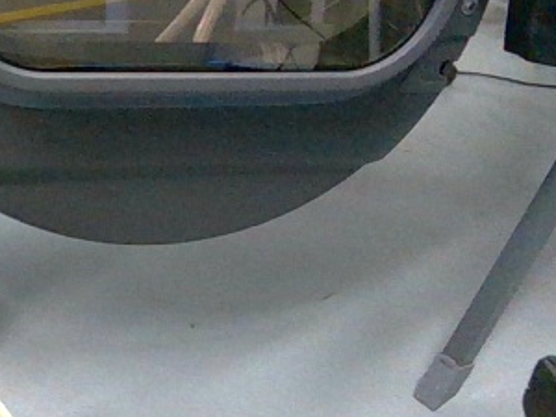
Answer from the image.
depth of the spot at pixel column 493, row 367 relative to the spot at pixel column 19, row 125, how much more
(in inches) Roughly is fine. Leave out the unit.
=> 16
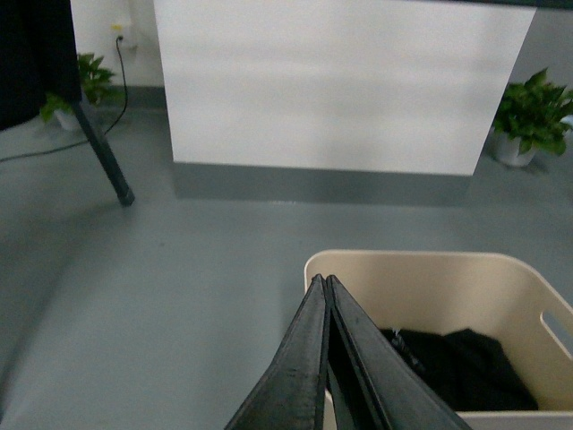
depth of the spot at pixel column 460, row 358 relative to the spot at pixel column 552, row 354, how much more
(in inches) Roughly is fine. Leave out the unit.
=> 4
